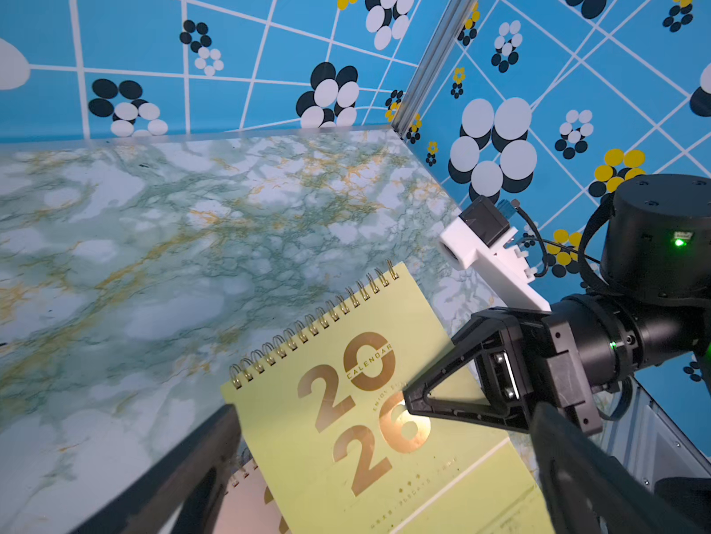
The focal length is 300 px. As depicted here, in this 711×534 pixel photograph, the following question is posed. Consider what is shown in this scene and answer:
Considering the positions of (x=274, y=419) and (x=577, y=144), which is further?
(x=577, y=144)

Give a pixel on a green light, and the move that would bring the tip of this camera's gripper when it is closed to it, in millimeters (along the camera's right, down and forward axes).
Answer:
(680, 241), offset (171, -58, 52)

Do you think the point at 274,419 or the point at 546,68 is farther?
the point at 546,68

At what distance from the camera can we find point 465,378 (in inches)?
8.08

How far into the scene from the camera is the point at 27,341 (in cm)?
28.4

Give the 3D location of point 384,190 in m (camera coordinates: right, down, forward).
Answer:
(0.061, -0.146, 0.592)

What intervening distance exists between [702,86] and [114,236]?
81.0cm

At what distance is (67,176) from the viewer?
1.213ft

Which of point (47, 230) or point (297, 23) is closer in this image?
point (47, 230)

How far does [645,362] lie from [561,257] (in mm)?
504

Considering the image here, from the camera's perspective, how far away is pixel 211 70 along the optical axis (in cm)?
45.1

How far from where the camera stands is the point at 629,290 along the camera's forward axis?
181mm

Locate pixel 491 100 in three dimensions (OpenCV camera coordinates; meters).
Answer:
(0.302, -0.343, 0.618)

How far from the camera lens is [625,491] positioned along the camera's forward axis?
0.198 feet

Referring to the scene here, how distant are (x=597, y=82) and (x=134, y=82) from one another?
2.379ft

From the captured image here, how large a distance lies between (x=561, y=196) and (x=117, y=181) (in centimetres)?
73.9

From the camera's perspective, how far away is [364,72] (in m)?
0.615

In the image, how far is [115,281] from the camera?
332 millimetres
